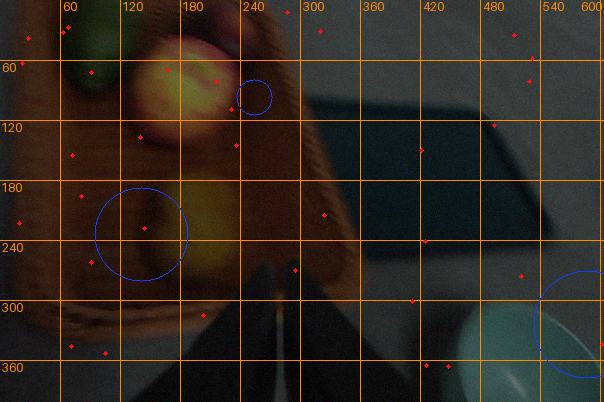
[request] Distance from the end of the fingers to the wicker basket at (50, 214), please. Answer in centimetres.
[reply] 24.5 centimeters
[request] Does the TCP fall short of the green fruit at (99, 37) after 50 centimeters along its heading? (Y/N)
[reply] N
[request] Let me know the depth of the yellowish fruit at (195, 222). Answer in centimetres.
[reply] 36.0 centimeters
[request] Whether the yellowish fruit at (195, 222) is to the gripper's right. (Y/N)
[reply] N
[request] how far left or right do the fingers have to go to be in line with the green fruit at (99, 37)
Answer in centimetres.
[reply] Left by 12.4 centimeters
